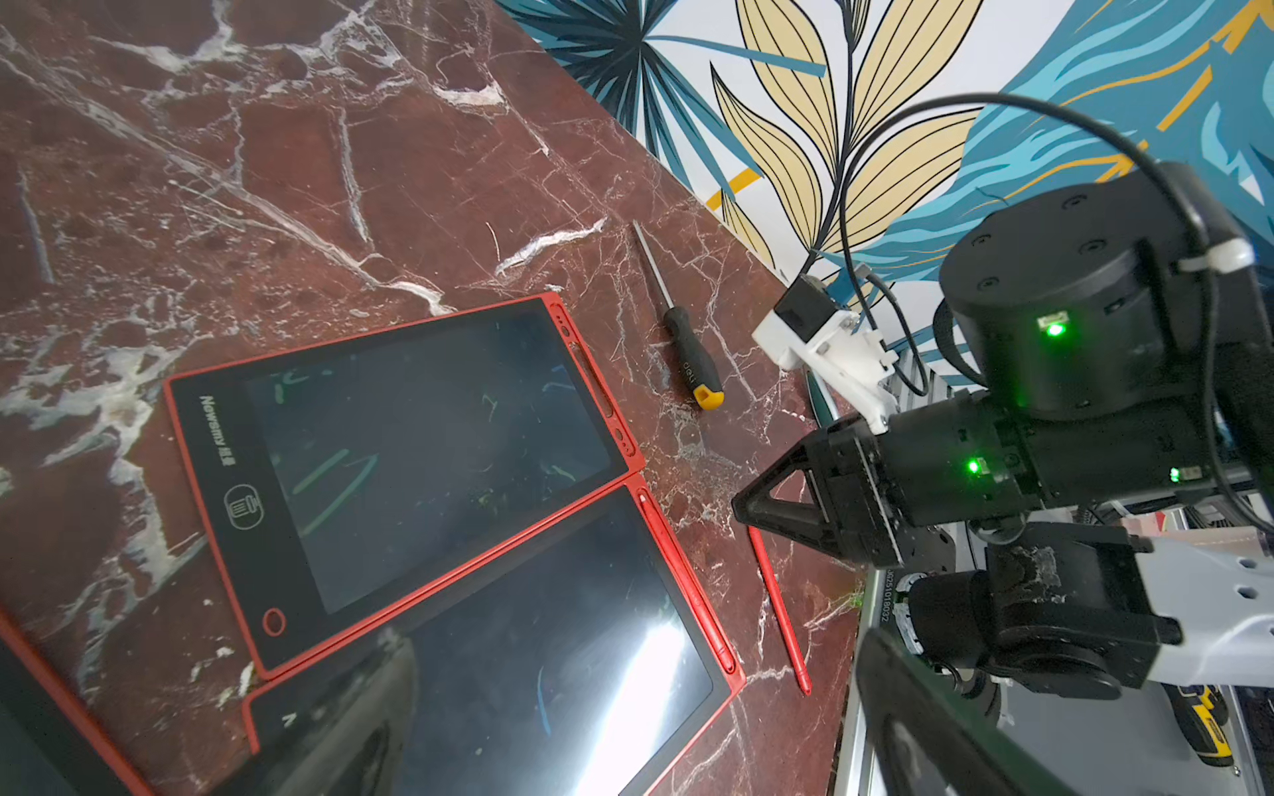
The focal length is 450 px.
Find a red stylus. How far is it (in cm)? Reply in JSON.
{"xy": [772, 590], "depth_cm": 32.8}
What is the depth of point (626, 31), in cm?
48.8
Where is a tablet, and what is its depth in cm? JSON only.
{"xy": [382, 454], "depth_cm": 24.7}
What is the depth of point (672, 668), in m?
0.272
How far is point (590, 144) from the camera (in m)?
0.445
